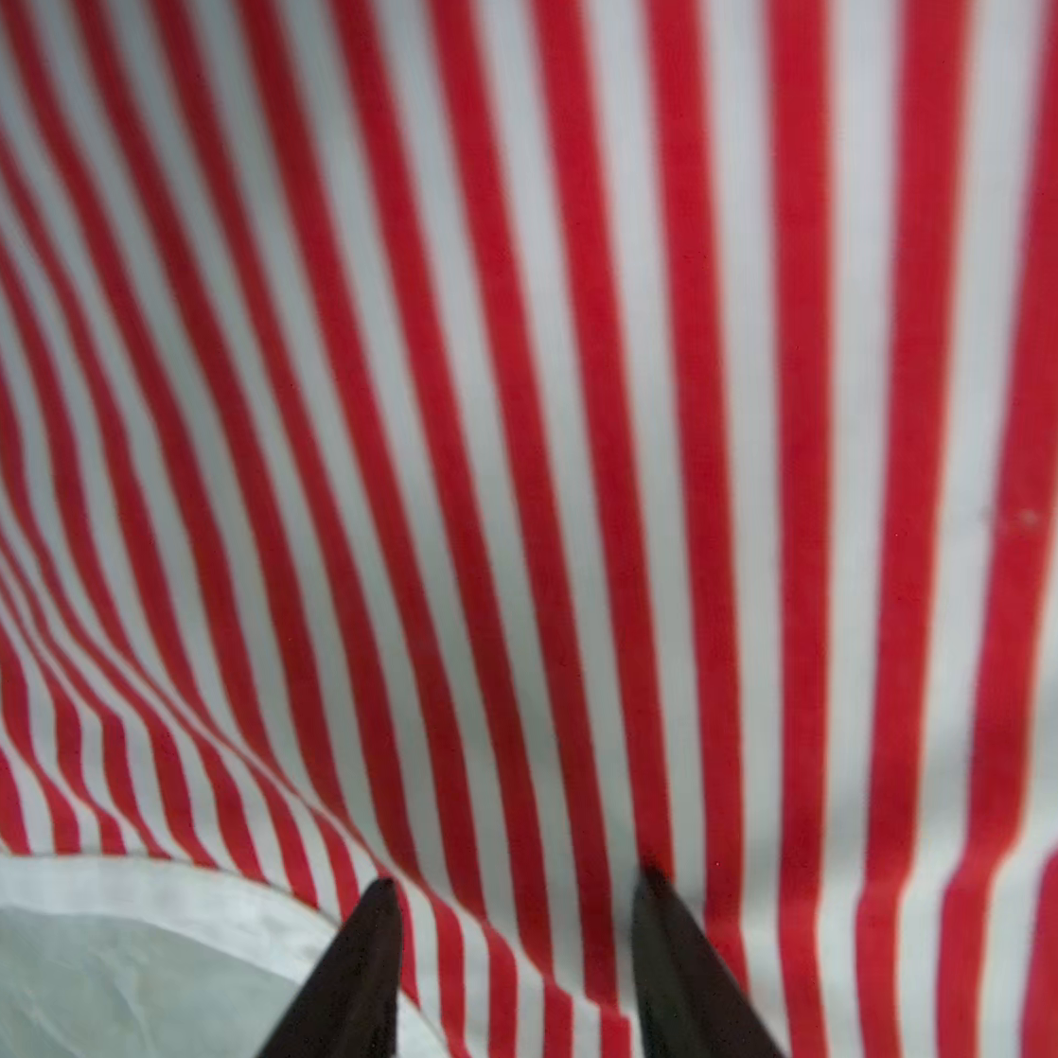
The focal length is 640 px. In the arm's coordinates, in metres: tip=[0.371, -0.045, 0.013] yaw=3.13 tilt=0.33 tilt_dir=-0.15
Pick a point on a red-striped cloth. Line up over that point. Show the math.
Red-striped cloth: pixel (504, 431)
Spot straight below the gripper: (535, 835)
Error right in the image ≈ -0.006 m
Error up in the image ≈ 0.063 m
Image right, in the arm's axes = (cos(yaw), sin(yaw)) = (cos(3.13), sin(3.13)) = (-1.000, 0.012)
Image up, in the arm's axes = (-sin(yaw), cos(yaw)) = (-0.012, -1.000)
Move = error right * image right + error up * image up = -0.006 * (-1.000, 0.012) + 0.063 * (-0.012, -1.000) = (0.005, -0.063) m
Goal = tip + move = (0.371, -0.045) + (0.005, -0.063) = (0.376, -0.108) m
Length of the move = sqrt(0.005^2 + (-0.063)^2) = 0.063 m
Lined up before moving (within 0.02 m)? 0.063 >= 0.02, so no
